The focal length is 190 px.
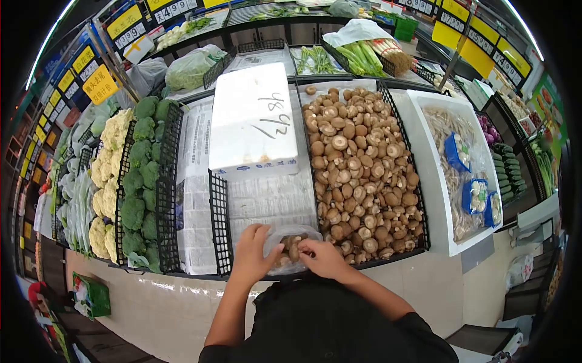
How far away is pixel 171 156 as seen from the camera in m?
0.692

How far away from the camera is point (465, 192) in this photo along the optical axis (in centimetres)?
45.0

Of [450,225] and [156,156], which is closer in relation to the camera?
[450,225]

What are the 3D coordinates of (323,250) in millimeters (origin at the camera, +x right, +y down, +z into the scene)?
(83, 152, 422)

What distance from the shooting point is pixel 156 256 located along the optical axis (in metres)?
0.526

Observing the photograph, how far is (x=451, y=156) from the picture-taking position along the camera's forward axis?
1.449 ft

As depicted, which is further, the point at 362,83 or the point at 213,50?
the point at 213,50

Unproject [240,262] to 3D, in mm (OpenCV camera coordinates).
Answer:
(-100, 160, 360)

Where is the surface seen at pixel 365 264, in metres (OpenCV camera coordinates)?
(0.254, 0.257, 0.540)

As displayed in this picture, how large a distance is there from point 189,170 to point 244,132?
308 mm

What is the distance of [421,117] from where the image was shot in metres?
0.489

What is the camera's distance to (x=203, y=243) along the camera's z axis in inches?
23.39

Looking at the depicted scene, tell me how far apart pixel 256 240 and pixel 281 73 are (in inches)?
22.08

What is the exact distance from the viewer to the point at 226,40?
2068 mm

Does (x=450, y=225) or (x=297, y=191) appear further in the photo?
(x=297, y=191)

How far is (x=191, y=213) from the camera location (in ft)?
2.021

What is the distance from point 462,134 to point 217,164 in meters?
0.937

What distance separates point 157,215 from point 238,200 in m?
0.325

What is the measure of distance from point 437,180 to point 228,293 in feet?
2.148

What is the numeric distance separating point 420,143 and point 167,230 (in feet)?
3.250

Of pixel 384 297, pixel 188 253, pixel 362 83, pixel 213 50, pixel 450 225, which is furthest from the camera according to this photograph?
pixel 213 50

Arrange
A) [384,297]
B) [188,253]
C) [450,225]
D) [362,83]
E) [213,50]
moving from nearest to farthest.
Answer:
[384,297] → [450,225] → [188,253] → [362,83] → [213,50]

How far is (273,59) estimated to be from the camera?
110.6 centimetres
